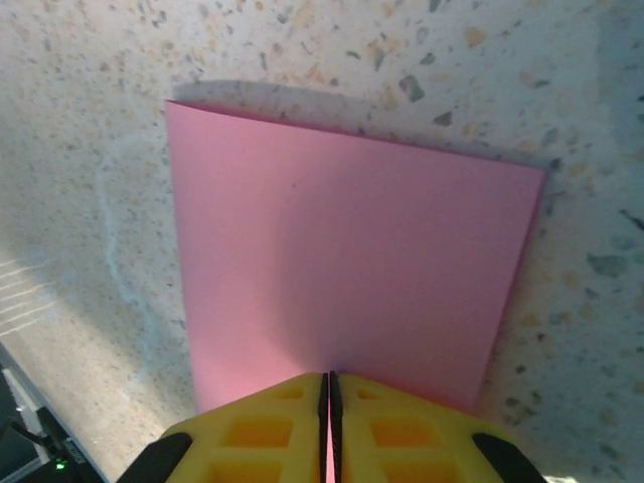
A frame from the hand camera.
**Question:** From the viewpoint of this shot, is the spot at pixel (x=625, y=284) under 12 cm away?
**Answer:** Yes

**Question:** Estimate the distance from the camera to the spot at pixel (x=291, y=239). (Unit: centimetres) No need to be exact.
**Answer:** Roughly 9 cm

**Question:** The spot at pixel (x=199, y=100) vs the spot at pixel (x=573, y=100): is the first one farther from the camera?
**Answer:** Yes

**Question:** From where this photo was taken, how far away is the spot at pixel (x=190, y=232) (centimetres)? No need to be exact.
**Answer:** Roughly 12 cm

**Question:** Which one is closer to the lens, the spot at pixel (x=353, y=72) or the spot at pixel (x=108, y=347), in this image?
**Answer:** The spot at pixel (x=353, y=72)

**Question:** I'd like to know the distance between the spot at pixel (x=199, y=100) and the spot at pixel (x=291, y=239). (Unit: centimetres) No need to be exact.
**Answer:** Roughly 5 cm

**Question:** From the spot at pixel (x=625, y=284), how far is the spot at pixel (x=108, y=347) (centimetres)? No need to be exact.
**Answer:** Roughly 25 cm

